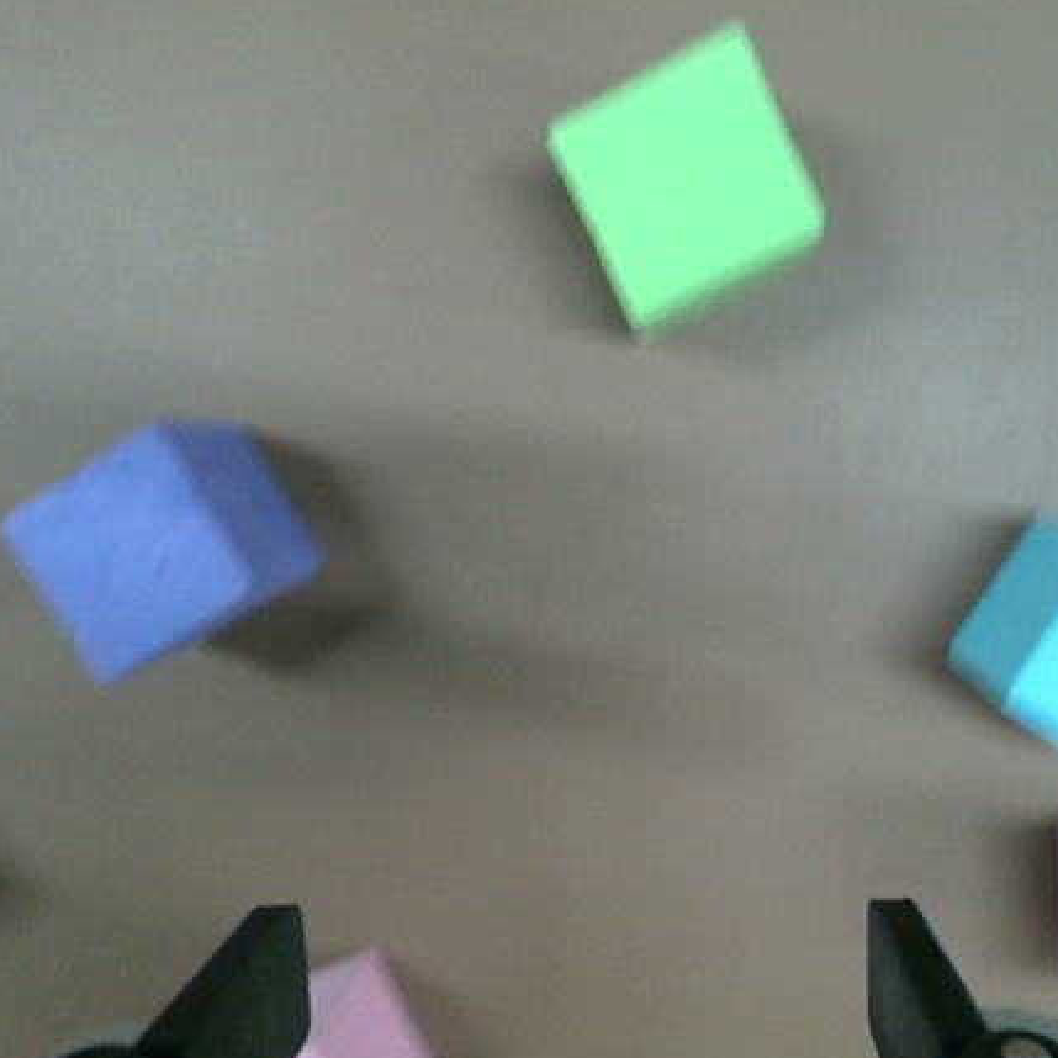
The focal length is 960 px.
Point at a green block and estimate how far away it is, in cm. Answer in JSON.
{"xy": [691, 191], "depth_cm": 26.5}
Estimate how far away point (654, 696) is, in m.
0.35
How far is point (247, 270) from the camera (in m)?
0.33
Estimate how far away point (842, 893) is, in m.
0.35
